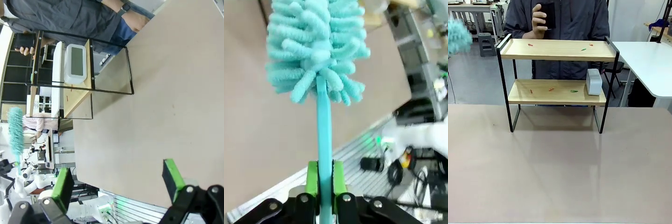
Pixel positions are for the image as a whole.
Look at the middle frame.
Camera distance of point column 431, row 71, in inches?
Approximately 74.6 in.
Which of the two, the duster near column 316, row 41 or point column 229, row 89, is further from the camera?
point column 229, row 89
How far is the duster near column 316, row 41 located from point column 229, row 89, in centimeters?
Roughly 45.7 cm in a straight line.
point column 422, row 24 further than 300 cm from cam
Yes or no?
no
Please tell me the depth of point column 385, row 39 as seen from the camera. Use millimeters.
It's about 1023 mm away.
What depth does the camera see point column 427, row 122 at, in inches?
It's roughly 79.8 in from the lens.
